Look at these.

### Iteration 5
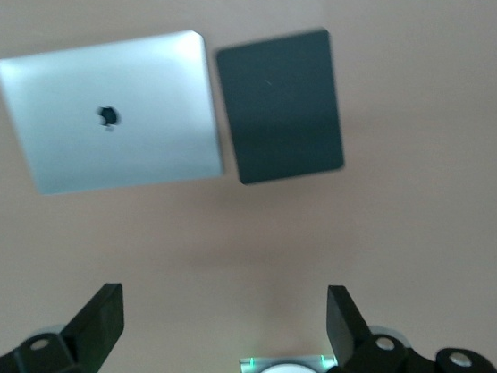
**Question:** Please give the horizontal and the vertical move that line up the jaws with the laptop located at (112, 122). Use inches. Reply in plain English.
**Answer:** You'd go 7.5 inches left and 3.5 inches up.


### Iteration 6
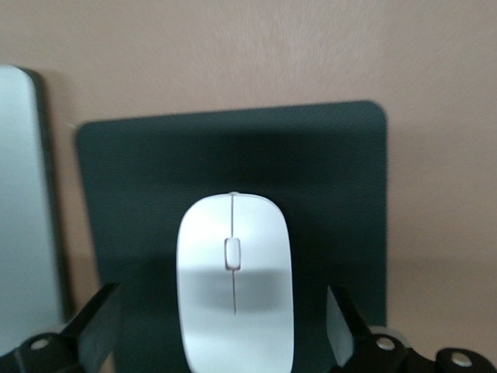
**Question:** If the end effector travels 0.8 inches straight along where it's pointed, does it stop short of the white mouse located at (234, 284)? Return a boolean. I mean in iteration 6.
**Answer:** false

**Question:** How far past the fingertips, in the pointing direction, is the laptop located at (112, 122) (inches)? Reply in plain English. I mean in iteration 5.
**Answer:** Approximately 14.0 inches.

